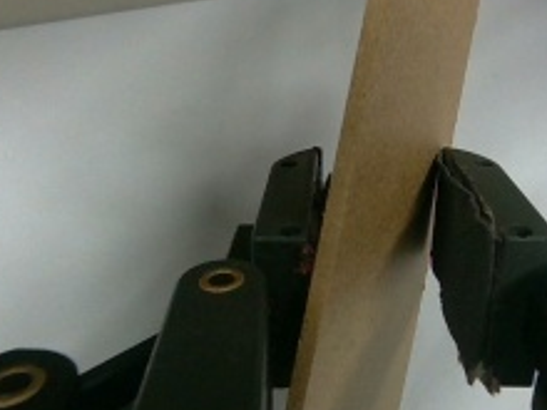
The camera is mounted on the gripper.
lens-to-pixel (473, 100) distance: 6.8 inches.
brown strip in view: Yes.
